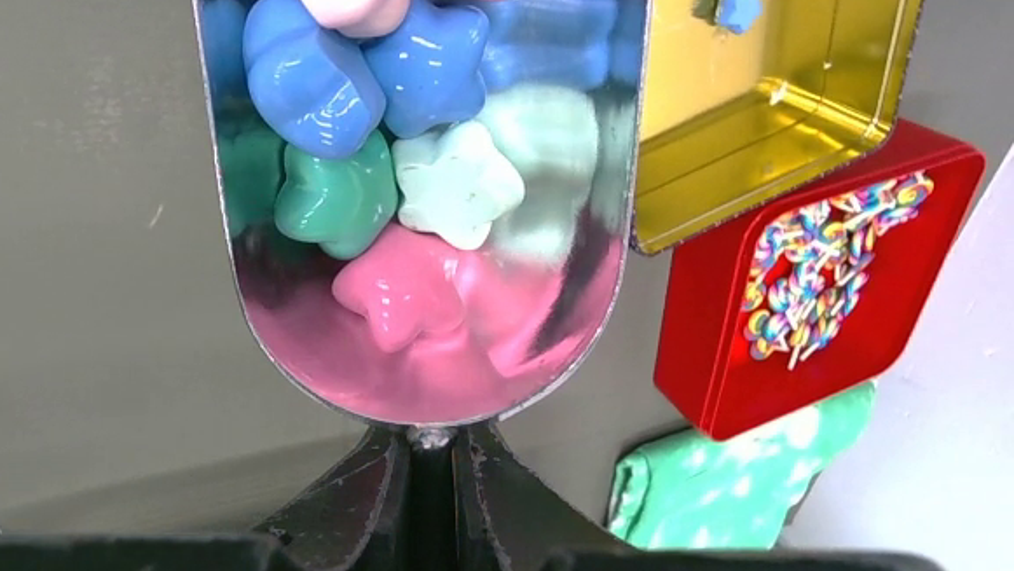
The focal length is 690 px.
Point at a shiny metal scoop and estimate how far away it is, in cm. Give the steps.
Location: (407, 318)
Edges: (219, 158), (634, 158)
Size in the image = 634 − 219 = 415 px
Actual size ≈ 6.2 cm
Depth = focal length × actual size / size in the image = 690 × 6.2 / 415 = 10.3 cm
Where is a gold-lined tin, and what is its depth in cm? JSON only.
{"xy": [756, 112], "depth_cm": 38.8}
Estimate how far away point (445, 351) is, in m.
0.114
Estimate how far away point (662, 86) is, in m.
0.356
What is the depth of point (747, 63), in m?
0.370
